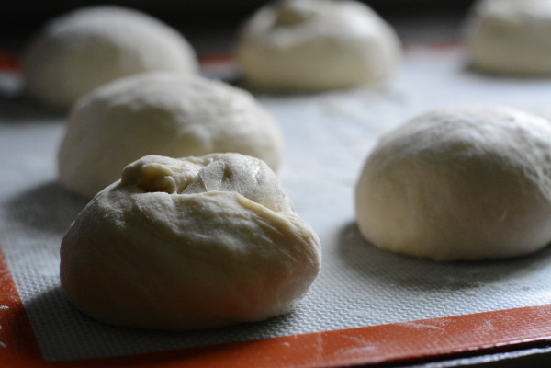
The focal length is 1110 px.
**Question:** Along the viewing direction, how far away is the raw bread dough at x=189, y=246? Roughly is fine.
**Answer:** About 35 centimeters.

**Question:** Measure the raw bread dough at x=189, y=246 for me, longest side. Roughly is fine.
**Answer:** It measures roughly 8 centimeters.

